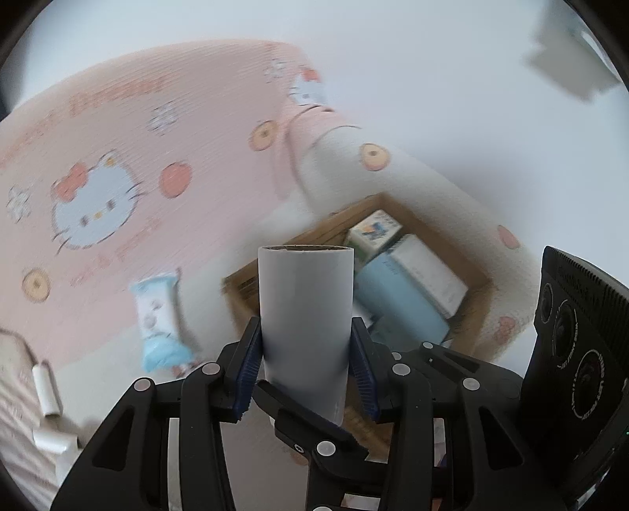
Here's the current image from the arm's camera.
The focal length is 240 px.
1. whether point (x=278, y=302) is farther from the viewer than point (x=344, y=107)
No
2. Report the depth value at point (x=142, y=387). Answer in cm. A rough figure will do. Number only.
6
3. Which is at less depth: point (x=297, y=231) or point (x=217, y=397)?
point (x=217, y=397)
4. Point (x=233, y=247) is how far from the camera (cm)? A rough figure will do. Number only.
49
5. Looking at this photo, what's the depth of point (x=240, y=162) (cm)? A rough figure will do. Number only.
47
